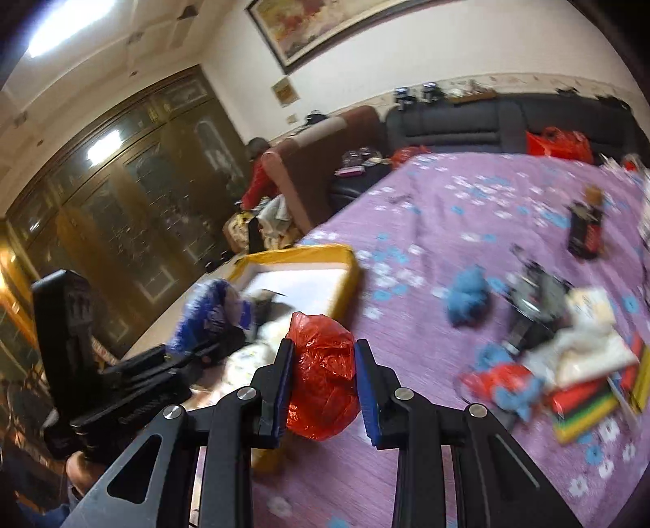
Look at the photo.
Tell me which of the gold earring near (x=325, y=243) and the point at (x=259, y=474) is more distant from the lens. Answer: not in frame
What distance separates the point at (x=205, y=140) from the camera, in m? Answer: 2.63 m
Is there a red plastic bag in this image? Answer yes or no. Answer: yes
